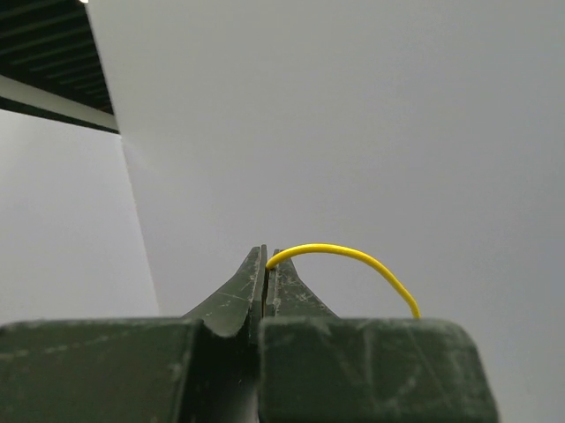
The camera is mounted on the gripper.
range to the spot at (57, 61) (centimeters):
264.3
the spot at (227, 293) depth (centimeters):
9.4
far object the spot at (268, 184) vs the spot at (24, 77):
spot at (24, 77)
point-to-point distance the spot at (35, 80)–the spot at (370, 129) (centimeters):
291.9
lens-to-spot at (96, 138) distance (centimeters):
64.6
